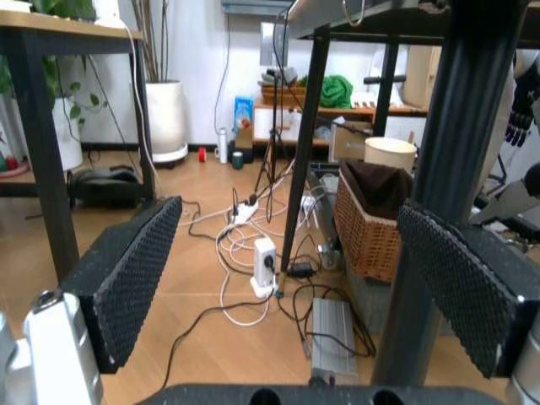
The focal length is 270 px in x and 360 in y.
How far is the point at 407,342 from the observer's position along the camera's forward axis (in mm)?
260

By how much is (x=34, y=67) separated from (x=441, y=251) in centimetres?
93.3

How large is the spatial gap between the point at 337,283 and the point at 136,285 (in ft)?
3.770

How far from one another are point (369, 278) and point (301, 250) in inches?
15.94

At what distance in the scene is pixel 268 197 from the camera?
5.962 feet

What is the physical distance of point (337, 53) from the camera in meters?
2.369

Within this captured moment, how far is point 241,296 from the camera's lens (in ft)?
3.588

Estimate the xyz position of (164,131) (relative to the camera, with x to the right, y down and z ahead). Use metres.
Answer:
(-0.797, -0.412, 2.072)

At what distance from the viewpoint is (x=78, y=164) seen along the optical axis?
2118 millimetres

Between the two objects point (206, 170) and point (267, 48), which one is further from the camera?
point (206, 170)

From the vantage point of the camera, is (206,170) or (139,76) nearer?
(139,76)

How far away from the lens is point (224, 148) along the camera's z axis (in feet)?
7.589

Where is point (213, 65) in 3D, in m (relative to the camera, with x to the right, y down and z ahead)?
(-0.491, -0.897, 2.363)

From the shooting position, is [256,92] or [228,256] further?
[256,92]

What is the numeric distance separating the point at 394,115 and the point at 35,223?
2505mm

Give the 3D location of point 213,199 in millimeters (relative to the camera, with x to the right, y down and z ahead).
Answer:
(-367, -18, 1771)

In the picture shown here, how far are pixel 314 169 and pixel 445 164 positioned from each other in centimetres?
167.6

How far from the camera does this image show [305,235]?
1.450 m

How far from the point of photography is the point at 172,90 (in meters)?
2.048

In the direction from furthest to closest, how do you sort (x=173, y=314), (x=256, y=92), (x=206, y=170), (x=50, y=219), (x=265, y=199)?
(x=256, y=92) > (x=206, y=170) > (x=265, y=199) > (x=173, y=314) > (x=50, y=219)

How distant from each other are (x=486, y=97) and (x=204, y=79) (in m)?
2.432

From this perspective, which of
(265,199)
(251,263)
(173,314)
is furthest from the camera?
(265,199)

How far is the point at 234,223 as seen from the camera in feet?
4.952
